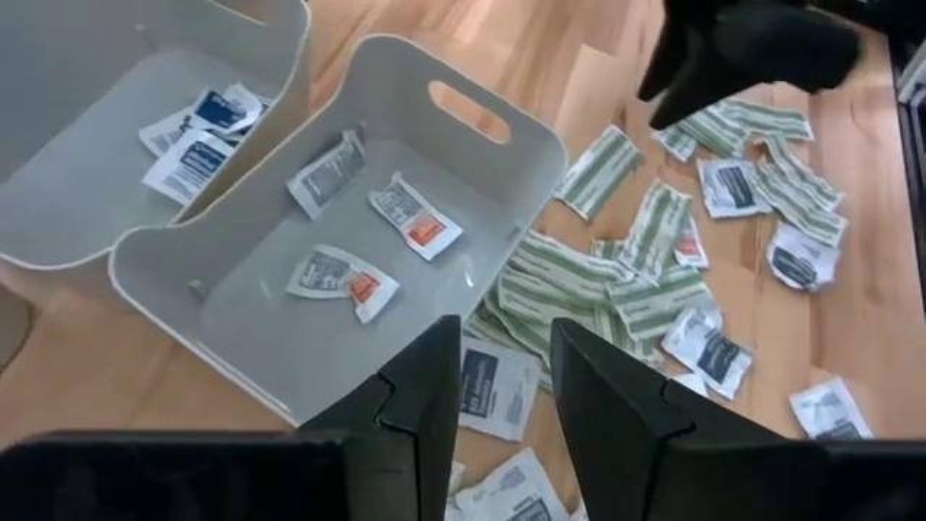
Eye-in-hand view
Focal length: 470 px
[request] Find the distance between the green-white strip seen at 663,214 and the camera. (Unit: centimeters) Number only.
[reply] 34.4
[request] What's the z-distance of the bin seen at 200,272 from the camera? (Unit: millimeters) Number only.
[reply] 249
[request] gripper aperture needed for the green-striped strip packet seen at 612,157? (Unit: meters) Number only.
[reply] 0.036
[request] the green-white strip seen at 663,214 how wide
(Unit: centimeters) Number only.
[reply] 3.4
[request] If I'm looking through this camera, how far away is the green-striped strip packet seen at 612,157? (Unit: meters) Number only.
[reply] 0.364
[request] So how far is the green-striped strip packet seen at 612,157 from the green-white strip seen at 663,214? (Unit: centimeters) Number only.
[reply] 6.0
